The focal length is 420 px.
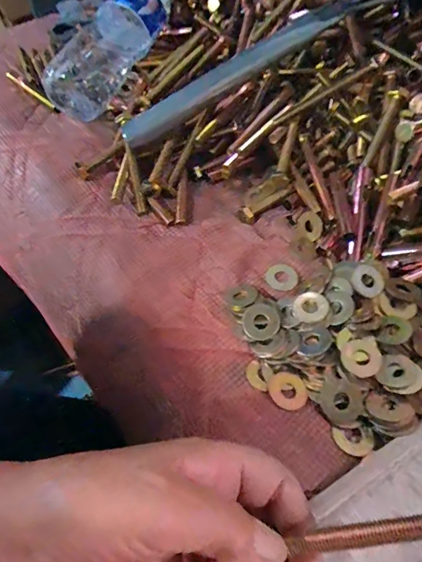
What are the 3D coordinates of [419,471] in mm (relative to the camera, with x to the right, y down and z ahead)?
(113, 103, 229)

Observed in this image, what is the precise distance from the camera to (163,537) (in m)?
0.159

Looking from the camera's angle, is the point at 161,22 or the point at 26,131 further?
the point at 161,22

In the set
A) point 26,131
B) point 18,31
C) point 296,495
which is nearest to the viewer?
point 296,495

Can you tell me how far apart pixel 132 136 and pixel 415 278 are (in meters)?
0.263

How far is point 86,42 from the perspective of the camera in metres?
0.442

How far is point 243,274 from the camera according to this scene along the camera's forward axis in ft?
1.069

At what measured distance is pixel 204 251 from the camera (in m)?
0.343

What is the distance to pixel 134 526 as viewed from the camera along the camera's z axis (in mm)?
159

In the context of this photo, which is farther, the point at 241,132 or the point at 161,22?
the point at 161,22

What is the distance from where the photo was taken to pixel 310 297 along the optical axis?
301mm

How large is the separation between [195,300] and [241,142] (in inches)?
6.29

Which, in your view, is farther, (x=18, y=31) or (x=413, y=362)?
(x=18, y=31)

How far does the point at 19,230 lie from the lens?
15.98 inches

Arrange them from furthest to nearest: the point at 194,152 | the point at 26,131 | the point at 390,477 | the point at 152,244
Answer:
the point at 26,131 → the point at 194,152 → the point at 152,244 → the point at 390,477

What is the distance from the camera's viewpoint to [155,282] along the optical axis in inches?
12.82

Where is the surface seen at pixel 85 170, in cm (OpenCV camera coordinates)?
(-11.4, -10.0, 38.5)

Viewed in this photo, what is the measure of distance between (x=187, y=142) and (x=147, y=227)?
9.6 centimetres

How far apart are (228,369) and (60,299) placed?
16.6cm

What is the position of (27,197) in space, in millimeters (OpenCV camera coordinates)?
(-174, -79, 404)

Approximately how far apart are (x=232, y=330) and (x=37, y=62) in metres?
0.436

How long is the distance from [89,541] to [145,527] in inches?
0.89

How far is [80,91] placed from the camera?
0.430 m
